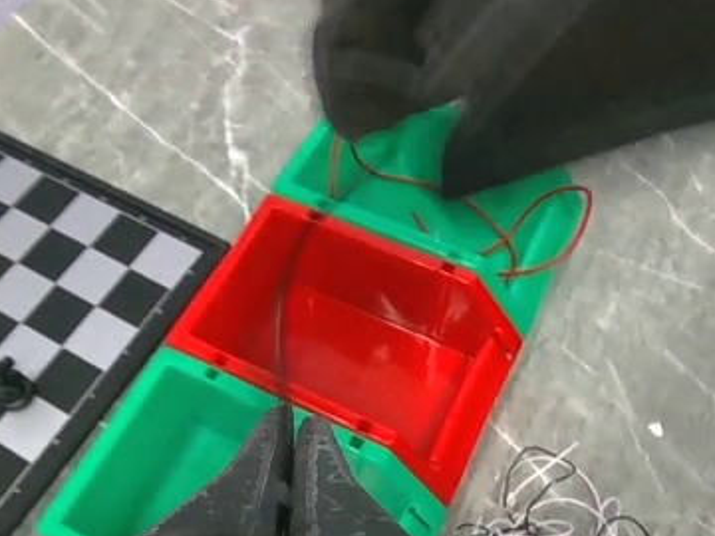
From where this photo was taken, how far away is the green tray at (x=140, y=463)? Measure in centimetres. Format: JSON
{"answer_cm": 43.2}
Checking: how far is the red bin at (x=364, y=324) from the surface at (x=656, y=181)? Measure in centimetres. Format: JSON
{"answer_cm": 25.6}
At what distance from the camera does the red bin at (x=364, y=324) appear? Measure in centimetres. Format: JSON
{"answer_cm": 52.7}
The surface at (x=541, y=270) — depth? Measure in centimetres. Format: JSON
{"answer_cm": 50.6}
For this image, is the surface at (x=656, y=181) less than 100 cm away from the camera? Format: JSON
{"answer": true}
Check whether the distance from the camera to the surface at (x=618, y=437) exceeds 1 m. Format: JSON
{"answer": false}
